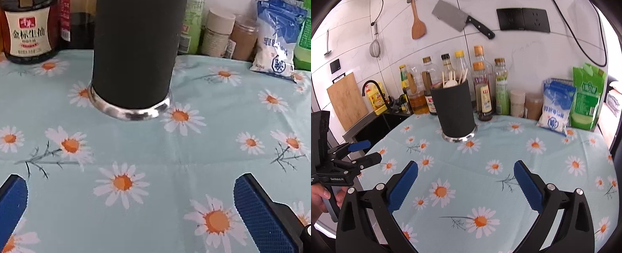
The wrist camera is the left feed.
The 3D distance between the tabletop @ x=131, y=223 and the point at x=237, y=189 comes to 142mm.
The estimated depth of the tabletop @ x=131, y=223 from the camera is 229mm.
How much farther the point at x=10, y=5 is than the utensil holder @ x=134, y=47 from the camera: 43mm.
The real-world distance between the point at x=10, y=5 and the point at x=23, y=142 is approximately 215mm.
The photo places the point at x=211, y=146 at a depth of 318mm.
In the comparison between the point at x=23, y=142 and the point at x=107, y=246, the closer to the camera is the point at x=107, y=246.
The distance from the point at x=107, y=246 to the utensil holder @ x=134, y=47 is 202mm.
